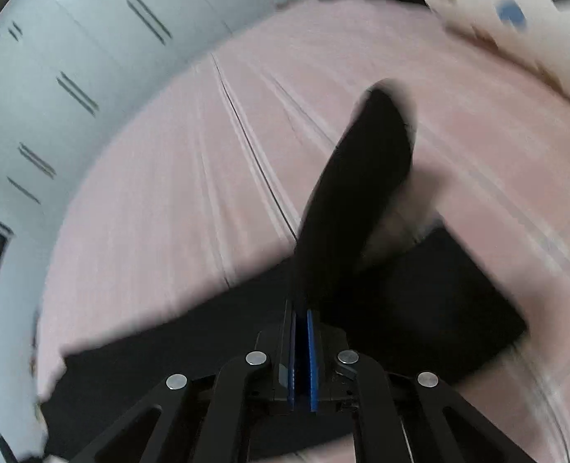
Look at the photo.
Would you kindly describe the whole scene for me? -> Black fabric lies across a pale pinkish, striped surface that looks like a cloth, with one part of it standing up near the middle. A dark gripper with visible round screw heads reaches in from the bottom edge. At the upper left there is a greyish area with short dark stripes, and a pale item with a blue spot is partly visible at the upper right.
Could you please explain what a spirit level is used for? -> A spirit level is used to check whether a surface is perfectly horizontal or vertical.
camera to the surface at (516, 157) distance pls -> 155 mm
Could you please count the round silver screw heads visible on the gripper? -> Four screw heads
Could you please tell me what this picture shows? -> A gripper is positioned over a piece of black fabric, part of which is raised, on a pale pinkish surface with faint stripes.
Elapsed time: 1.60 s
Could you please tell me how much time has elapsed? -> The elapsed time is 1.60 s.
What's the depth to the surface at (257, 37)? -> 643 mm
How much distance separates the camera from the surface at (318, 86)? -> 322 mm
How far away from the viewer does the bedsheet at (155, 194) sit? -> 396 mm
